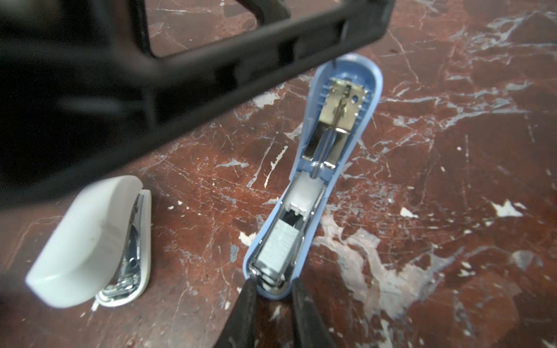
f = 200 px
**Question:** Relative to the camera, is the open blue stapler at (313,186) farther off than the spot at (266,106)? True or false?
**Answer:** false

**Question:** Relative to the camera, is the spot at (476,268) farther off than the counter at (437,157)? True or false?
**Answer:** false

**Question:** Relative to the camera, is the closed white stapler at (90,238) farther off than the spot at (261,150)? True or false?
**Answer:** false

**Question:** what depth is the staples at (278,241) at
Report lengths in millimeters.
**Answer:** 102 mm

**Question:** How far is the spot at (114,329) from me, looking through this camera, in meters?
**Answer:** 0.100 m

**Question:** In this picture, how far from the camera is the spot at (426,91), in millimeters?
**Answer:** 141 mm

